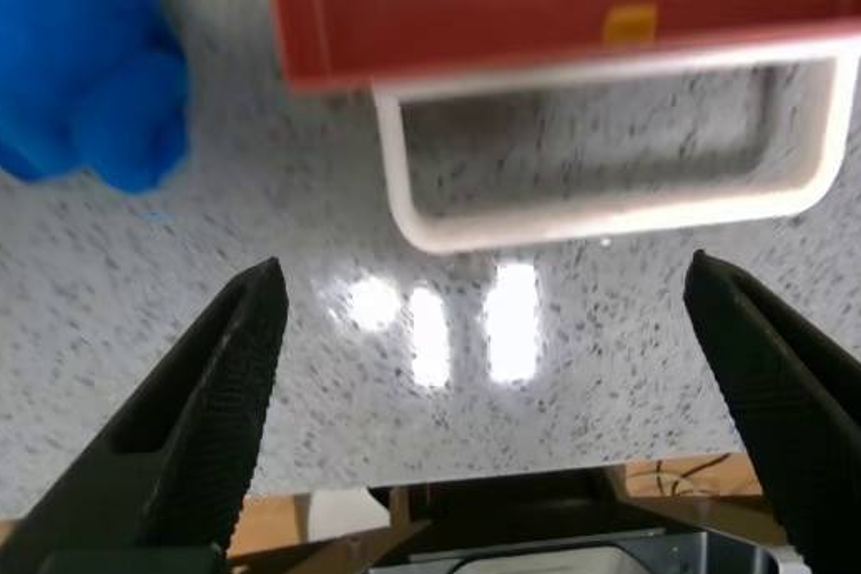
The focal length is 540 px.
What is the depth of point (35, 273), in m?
0.20
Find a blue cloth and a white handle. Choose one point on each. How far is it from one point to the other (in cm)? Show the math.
Blue cloth: pixel (57, 85), depth ≈ 13.6 cm
White handle: pixel (614, 213), depth ≈ 17.6 cm
Gap across the image ≈ 15.7 cm
Depth gap = 17.6 − 13.6 = 4.0 cm
Total distance = √(gap across the image² + depth gap²) = √(15.7² + 4.0²) = 16.2 cm
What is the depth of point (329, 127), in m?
0.19
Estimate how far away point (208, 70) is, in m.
0.18
